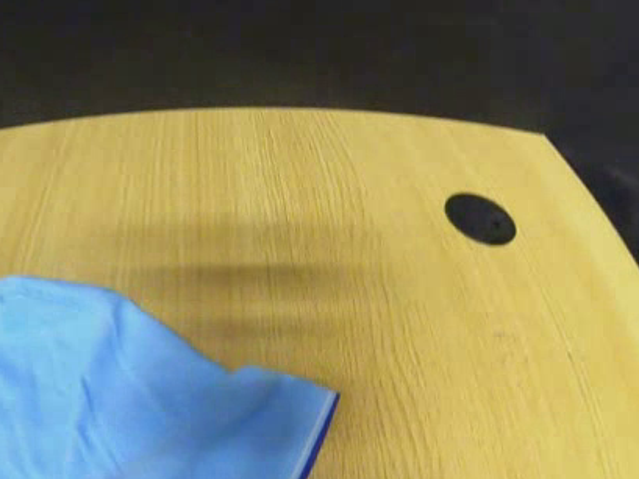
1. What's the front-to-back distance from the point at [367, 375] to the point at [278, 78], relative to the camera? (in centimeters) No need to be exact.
14
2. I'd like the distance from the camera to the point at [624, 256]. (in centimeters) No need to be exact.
34
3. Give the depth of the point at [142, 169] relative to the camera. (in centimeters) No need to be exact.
33
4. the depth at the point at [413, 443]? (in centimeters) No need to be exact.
21
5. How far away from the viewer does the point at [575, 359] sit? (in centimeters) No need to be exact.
26
